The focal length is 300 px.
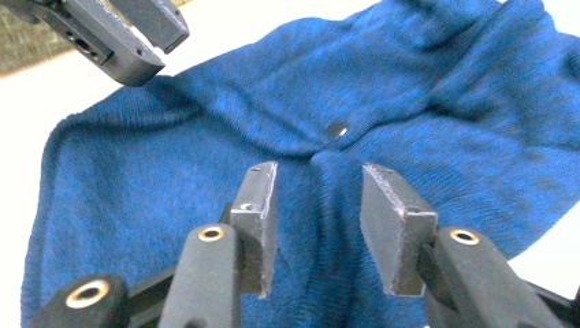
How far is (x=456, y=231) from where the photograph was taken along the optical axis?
0.230ft

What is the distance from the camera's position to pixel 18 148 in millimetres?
193

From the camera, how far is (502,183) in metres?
0.132

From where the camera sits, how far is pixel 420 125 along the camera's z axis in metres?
0.167

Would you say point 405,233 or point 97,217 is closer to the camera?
point 405,233

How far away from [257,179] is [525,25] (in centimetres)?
18.1

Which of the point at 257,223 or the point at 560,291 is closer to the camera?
the point at 257,223

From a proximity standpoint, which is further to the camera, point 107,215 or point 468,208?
point 107,215

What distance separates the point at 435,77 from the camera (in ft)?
0.584

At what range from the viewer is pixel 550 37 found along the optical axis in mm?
163

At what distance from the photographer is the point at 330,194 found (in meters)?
0.144

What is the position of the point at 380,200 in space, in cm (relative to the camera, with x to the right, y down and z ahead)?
(2.6, 1.0, 8.5)

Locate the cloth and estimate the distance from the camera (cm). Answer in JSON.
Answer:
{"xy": [205, 135], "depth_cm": 18.5}

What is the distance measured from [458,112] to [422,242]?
12.7 centimetres

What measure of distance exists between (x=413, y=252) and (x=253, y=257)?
0.039m

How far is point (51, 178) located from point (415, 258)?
192 mm

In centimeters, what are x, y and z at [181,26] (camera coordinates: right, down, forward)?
(-5.8, -7.4, 15.9)

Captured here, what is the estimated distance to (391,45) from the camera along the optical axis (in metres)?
0.191
